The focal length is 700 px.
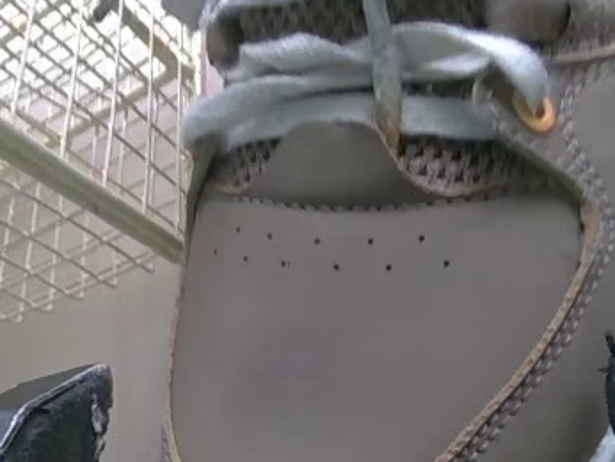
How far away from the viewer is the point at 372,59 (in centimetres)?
12.2

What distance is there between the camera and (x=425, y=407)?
10.6 cm

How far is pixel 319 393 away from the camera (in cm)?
11.2

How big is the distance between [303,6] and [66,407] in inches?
3.15

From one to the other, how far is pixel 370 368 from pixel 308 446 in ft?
0.052

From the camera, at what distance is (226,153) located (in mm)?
139

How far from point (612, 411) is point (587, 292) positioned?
0.061ft

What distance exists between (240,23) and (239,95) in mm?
13

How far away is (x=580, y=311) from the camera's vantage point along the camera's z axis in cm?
10.8

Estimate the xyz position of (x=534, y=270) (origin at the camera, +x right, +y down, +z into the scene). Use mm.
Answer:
(36, 7, 111)

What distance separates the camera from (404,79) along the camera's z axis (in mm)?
123

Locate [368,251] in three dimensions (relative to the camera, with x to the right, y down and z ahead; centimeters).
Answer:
(1.0, 0.4, 11.9)

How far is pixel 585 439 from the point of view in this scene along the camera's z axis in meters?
0.105

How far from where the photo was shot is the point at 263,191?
0.131 metres

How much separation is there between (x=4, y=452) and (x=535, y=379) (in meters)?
0.075

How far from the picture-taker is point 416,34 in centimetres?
12.2

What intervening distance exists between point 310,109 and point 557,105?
0.041 metres

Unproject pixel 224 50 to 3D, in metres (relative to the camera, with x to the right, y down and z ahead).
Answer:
(-0.016, -0.033, 0.135)
